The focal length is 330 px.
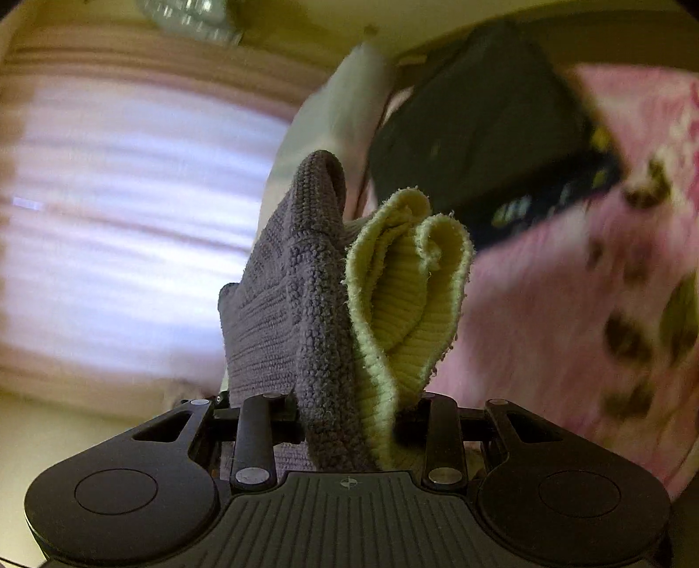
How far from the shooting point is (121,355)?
5.580 feet

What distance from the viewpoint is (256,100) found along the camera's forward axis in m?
1.556

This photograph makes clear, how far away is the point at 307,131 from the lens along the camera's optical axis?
2.650 feet

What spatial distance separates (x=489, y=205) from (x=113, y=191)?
6.207 ft

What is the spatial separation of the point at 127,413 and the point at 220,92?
2.163m

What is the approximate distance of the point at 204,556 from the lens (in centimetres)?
3.3

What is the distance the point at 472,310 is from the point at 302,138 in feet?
2.234

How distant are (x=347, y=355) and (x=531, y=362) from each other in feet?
0.948

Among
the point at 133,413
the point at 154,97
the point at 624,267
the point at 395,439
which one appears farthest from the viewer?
the point at 133,413

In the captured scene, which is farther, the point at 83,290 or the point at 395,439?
the point at 83,290

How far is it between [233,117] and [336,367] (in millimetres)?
1846

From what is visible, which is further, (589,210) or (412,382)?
(589,210)

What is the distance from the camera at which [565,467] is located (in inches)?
2.01

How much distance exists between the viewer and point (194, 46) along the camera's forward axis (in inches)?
51.24

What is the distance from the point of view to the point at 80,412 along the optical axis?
1634 millimetres

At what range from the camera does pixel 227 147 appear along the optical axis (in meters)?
1.612

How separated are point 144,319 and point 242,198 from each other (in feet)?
3.111

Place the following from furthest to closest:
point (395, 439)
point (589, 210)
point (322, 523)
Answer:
1. point (589, 210)
2. point (395, 439)
3. point (322, 523)

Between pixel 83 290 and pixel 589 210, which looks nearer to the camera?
pixel 589 210

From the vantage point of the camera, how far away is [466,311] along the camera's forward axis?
0.401m

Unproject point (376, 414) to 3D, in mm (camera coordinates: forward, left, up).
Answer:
(89, -8, -37)

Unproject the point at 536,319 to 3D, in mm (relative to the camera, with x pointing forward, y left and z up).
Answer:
(308, -199, -35)

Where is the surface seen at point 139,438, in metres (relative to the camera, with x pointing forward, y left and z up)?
(0.064, 0.053, -0.038)
